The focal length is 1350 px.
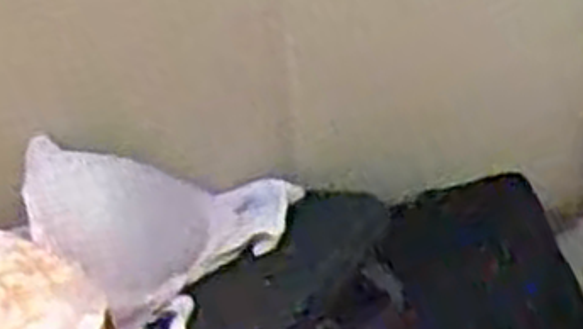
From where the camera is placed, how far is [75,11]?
1.059 meters

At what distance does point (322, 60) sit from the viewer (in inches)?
49.74

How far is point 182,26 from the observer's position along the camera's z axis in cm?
113.9

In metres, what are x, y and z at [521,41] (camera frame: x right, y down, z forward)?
(0.228, -0.122, 1.329)

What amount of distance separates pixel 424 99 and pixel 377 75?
0.074m

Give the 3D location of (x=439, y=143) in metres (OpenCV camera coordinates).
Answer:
(0.154, -0.022, 1.396)

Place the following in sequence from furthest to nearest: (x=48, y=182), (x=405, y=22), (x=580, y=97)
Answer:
(x=580, y=97) → (x=405, y=22) → (x=48, y=182)

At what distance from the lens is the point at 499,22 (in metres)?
1.298

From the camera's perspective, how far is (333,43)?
1241 mm

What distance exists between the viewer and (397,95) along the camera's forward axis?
1333 millimetres

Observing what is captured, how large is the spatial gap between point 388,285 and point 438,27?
0.894 ft

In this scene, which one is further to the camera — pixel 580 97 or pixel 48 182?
pixel 580 97

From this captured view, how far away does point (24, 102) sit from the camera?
1.147m

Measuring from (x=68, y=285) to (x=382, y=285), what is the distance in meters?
0.262

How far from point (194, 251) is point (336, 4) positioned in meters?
0.251

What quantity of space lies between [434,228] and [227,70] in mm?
242

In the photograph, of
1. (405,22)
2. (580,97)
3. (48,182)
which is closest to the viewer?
(48,182)

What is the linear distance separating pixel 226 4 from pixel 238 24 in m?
0.032

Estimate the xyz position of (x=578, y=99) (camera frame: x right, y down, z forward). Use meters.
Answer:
(0.310, -0.071, 1.441)

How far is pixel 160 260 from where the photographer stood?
1.156 m

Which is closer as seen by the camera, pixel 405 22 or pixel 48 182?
pixel 48 182

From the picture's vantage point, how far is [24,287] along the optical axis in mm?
995
